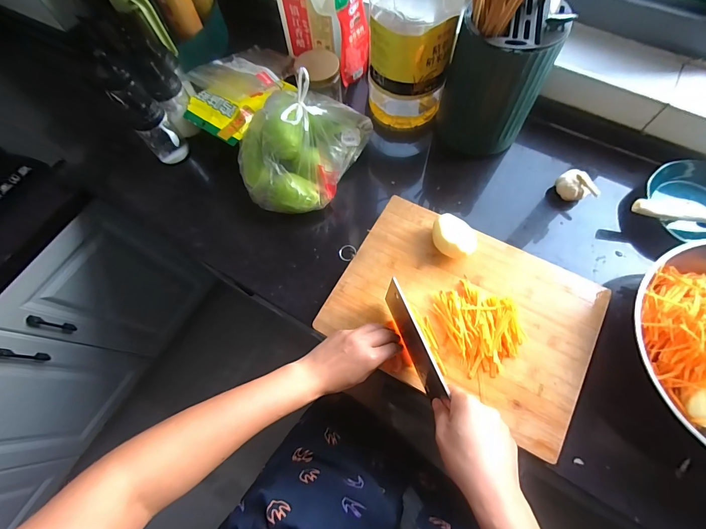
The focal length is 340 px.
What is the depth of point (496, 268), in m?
0.492
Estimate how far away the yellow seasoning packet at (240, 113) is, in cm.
64.5
